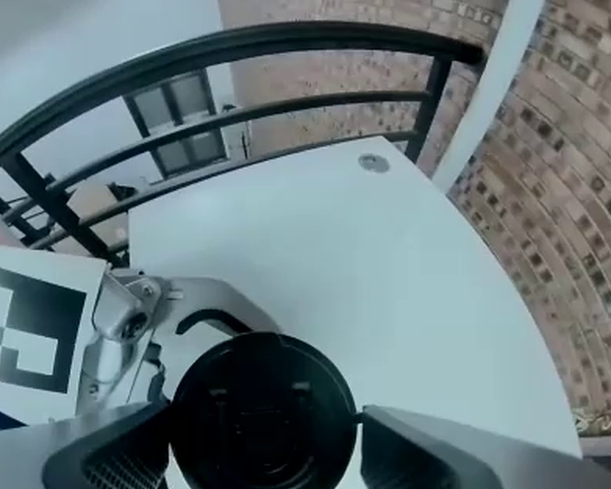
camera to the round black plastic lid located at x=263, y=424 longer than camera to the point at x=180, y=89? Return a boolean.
False
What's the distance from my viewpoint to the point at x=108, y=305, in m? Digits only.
0.089
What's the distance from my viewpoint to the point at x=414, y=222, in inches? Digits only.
16.3
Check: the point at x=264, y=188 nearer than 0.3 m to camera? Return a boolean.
False
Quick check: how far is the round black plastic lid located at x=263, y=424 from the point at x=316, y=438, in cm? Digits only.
2.6
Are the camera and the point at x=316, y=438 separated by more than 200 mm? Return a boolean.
False
